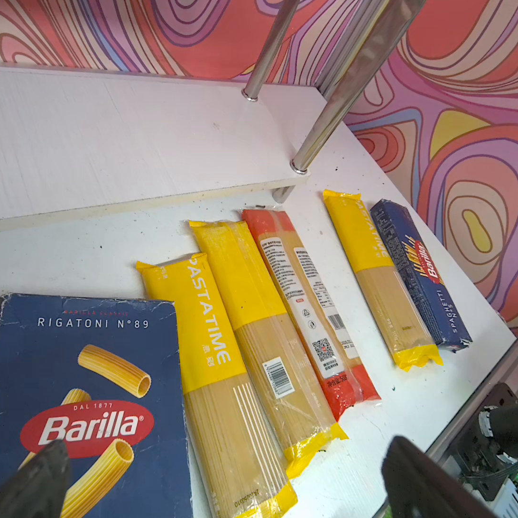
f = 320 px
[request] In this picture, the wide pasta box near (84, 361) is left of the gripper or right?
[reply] left
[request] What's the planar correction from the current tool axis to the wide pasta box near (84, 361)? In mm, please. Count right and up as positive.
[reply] [-109, -80]
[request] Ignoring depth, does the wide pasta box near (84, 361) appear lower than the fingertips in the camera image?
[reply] no
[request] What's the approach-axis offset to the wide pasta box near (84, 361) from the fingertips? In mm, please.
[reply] 138
